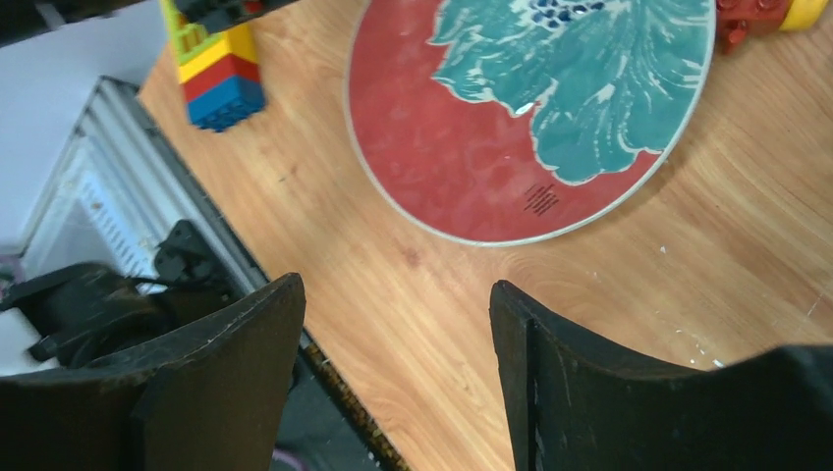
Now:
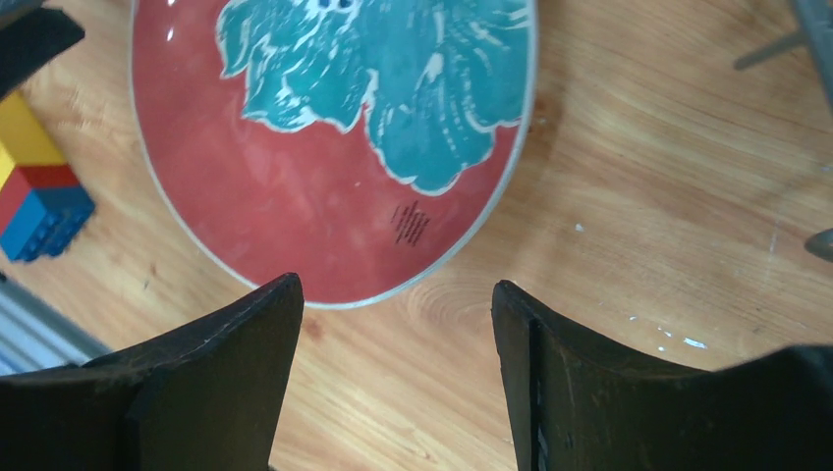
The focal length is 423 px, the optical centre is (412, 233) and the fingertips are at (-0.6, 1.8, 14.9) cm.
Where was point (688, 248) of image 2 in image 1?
[743, 292]
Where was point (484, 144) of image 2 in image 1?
[625, 160]
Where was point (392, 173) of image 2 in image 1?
[539, 158]
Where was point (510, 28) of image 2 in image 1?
[680, 86]
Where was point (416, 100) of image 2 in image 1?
[580, 112]
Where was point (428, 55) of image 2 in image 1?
[604, 83]
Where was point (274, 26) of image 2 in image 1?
[489, 21]
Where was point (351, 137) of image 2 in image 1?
[516, 122]
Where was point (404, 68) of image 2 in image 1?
[580, 86]
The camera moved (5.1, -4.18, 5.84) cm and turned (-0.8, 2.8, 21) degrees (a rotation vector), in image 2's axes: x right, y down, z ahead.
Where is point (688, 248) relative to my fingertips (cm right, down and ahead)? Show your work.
Match in image 1: (743, 292)
Lens distortion: small
Corrected for the turn = (743, 292) rotated by (0.8, -2.8, -21) degrees = (709, 170)
Shift in y = 170 - 248 = -78 px
Pixels from centre = 170 - 233 = -63 px
Depth = (focal length * move down - pixels from centre * move ahead) / shift = (423 * (-4.18) - (-63) * 5.84) / (-78) = (-1768.14 - (-367.92)) / (-78) = -1400.22 / (-78) = 18.0 cm
Right of the camera = (x - centre x) * depth / focal length = (688 - 412) * 18.0 / 423 = 11.7 cm
Down from the camera = (y - centre y) * depth / focal length = (248 - 233) * 18.0 / 423 = 0.6 cm
From the fingertips = (right, down, depth) - fingertips = (11.7, 0.6, 18.0) - (-0.6, 1.8, 14.9) = (12.3, -1.2, 3.1) cm
Between the fingers? no
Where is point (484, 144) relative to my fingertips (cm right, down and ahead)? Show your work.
Match in image 1: (625, 160)
Lens distortion: small
Corrected for the turn = (625, 160) rotated by (0.8, -2.8, -21) degrees = (561, 89)
Shift in x = 561 - 484 = 77 px
Pixels from centre = 561 - 412 = 149 px
Depth = (focal length * move right - pixels from centre * move ahead) / shift = (423 * 5.1 - 149 * 5.84) / 77 = (2157.3 - 870.16) / 77 = 1287.14 / 77 = 16.7 cm
Right of the camera = (x - centre x) * depth / focal length = (484 - 412) * 16.7 / 423 = 2.8 cm
Down from the camera = (y - centre y) * depth / focal length = (144 - 233) * 16.7 / 423 = -3.5 cm
From the fingertips = (right, down, depth) - fingertips = (2.8, -3.5, 16.7) - (-0.6, 1.8, 14.9) = (3.4, -5.3, 1.8) cm
Between the fingers? no
